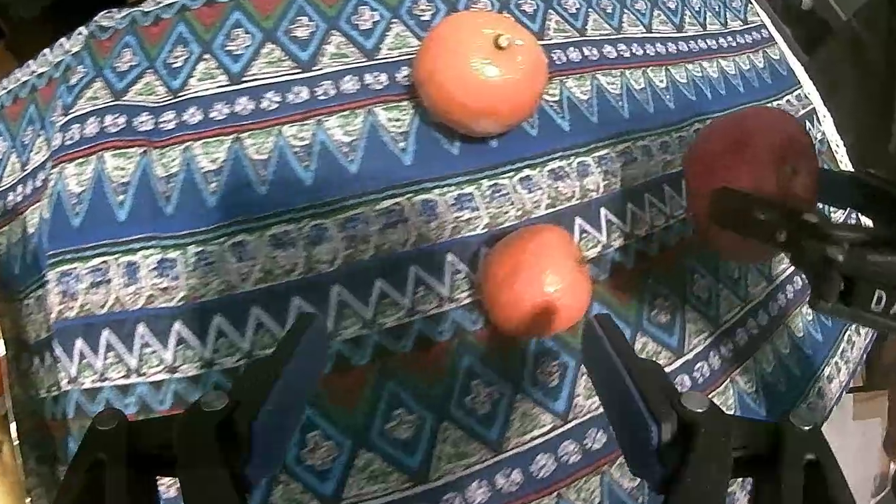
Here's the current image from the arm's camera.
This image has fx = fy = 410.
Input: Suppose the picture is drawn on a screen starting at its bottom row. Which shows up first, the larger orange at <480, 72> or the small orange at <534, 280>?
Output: The small orange.
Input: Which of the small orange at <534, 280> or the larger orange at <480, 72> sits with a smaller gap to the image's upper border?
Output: The larger orange.
